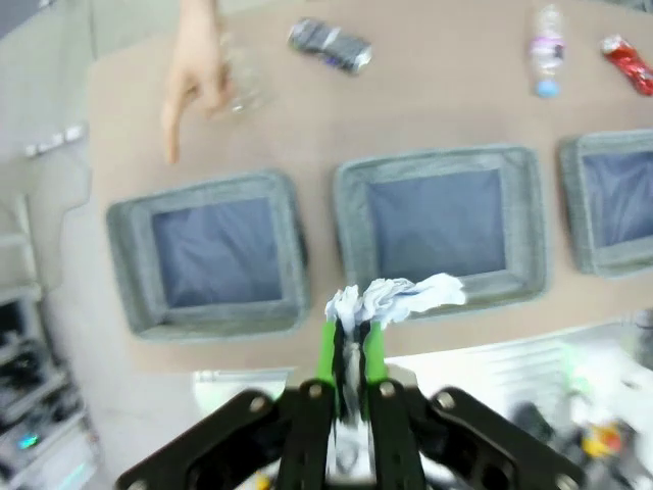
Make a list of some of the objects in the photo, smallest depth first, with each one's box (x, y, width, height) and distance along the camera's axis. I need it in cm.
clear plastic bottle: [530, 4, 34, 94]; 43.5 cm
gray fabric basket: [560, 130, 93, 148]; 49.1 cm
gray fabric basket: [335, 146, 213, 172]; 52.5 cm
gray fabric basket: [107, 172, 202, 169]; 56.3 cm

